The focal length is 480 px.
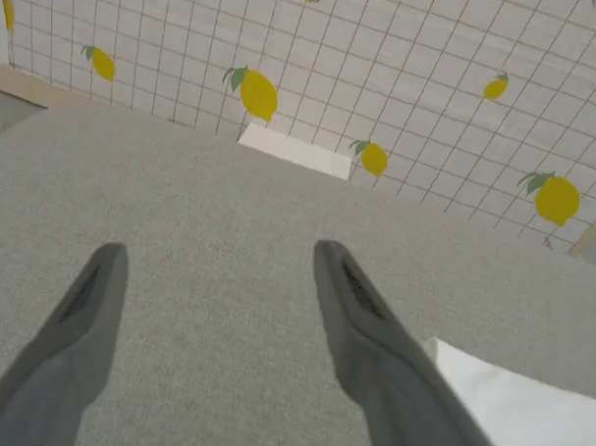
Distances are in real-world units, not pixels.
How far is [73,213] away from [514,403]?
1.024ft

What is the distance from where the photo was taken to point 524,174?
39.06 inches

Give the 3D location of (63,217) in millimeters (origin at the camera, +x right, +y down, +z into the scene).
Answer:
(-168, -5, 325)

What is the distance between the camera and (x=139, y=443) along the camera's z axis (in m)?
0.22

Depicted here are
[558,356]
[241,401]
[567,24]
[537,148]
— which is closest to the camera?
[241,401]

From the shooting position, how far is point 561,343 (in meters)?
0.38

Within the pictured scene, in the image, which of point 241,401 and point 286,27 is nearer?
point 241,401

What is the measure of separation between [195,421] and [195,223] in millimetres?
162

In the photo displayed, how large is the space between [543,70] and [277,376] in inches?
31.79

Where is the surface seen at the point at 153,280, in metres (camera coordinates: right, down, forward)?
(-0.093, 0.037, 0.303)

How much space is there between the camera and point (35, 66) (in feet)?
3.33

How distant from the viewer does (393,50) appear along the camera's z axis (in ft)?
2.95

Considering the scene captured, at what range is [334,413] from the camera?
0.889 ft

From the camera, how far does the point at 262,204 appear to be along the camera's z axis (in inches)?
16.14

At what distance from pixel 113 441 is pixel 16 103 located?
1109mm

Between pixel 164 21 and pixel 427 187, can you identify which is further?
pixel 427 187

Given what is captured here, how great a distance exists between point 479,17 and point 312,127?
336 millimetres

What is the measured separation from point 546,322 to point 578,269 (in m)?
0.12

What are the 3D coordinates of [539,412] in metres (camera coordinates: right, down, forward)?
(0.141, 0.113, 0.315)

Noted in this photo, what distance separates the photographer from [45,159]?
376 millimetres

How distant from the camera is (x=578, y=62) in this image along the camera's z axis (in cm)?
87.0

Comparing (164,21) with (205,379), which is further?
(164,21)

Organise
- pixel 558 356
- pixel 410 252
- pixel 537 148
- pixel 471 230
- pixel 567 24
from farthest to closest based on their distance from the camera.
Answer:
pixel 537 148 → pixel 567 24 → pixel 471 230 → pixel 410 252 → pixel 558 356
